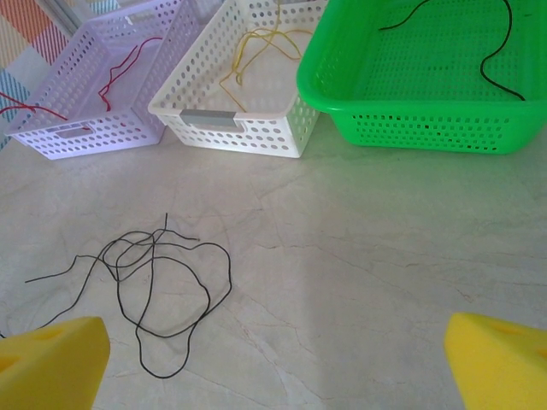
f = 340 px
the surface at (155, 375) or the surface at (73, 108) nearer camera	the surface at (155, 375)
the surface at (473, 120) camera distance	29 cm
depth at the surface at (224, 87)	55 cm
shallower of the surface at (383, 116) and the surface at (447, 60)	the surface at (383, 116)
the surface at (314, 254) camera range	35 cm
